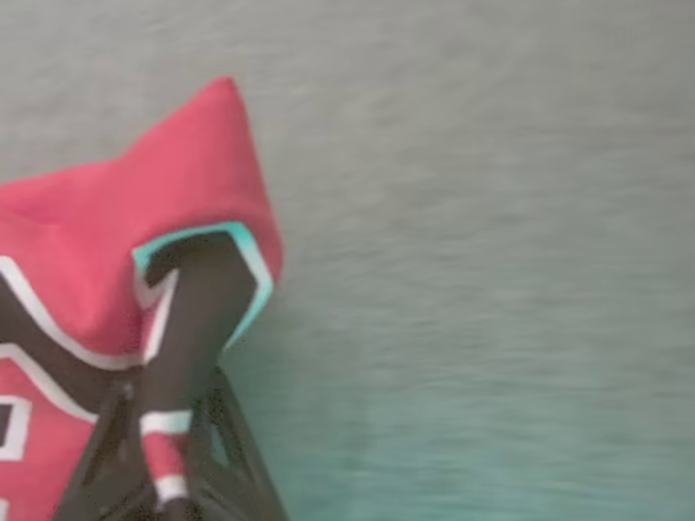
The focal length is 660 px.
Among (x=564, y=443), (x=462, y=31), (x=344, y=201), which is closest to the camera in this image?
(x=564, y=443)

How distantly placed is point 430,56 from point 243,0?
54mm

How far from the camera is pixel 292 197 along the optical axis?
0.143 metres

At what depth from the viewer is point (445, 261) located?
13.4cm

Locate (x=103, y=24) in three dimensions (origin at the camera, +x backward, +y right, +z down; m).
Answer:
(-0.181, -0.067, -0.067)

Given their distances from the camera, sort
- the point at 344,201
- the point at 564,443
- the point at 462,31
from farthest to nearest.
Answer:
the point at 462,31, the point at 344,201, the point at 564,443

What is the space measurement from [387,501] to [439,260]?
0.048 metres

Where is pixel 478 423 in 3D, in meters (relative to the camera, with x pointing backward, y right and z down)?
(-0.117, 0.021, 0.027)

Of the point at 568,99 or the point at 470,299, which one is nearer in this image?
the point at 470,299

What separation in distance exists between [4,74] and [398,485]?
146mm

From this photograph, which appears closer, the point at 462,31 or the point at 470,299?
the point at 470,299

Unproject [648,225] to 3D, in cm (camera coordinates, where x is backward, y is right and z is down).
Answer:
(-14.0, 5.3, -0.6)

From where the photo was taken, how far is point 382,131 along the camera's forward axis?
0.154 meters

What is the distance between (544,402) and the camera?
0.392 ft

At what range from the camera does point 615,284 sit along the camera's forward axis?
133mm

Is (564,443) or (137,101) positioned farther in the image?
(137,101)

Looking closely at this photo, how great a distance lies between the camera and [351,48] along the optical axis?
0.560 ft

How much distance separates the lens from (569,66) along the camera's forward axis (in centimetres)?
16.6

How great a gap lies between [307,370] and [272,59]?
85mm

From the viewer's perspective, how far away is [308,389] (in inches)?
4.66

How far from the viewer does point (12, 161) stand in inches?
5.87

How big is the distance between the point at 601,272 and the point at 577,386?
2.4cm

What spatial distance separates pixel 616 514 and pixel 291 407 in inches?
2.03
